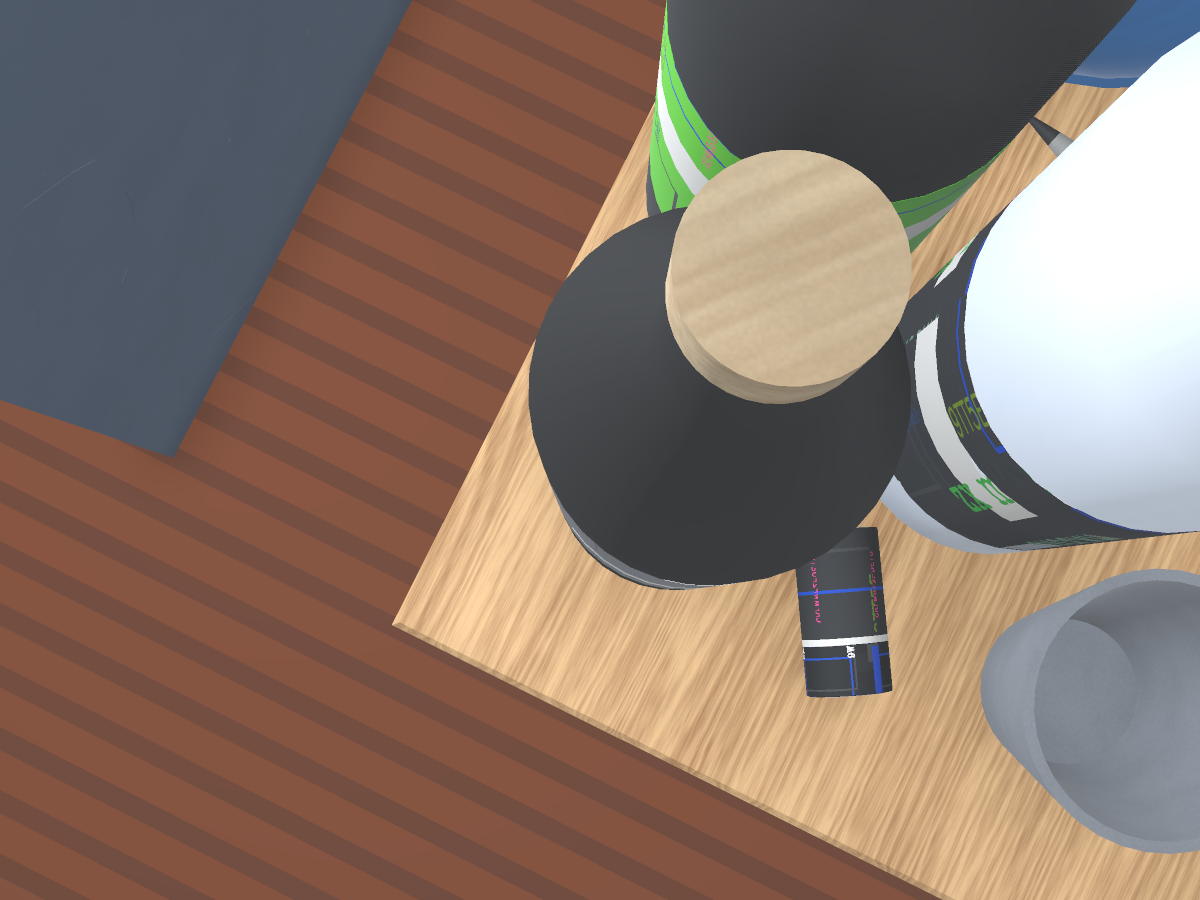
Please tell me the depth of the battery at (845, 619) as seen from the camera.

Estimated at 462 mm.

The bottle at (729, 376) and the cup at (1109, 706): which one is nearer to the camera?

The bottle is closest.

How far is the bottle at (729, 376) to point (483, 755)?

They're about 986 mm apart.

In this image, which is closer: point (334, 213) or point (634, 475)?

Point (634, 475).

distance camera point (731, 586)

489 mm from the camera.

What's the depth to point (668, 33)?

Close to 346 mm.

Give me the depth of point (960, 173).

I'd say 334 mm.

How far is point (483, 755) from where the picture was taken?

It's roughly 1148 mm from the lens.

